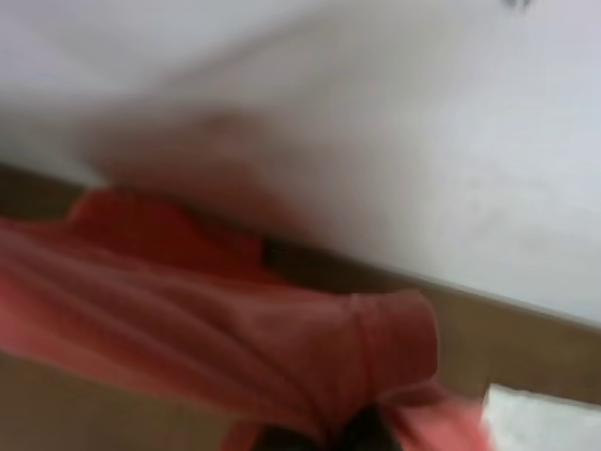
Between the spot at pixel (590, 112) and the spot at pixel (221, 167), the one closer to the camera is the spot at pixel (590, 112).
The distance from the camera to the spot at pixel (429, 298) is 473mm.
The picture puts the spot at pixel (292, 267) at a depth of 521mm.
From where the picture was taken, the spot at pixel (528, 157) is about 287mm away.
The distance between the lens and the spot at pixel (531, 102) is 252mm.
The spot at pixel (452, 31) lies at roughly 236mm from the camera.
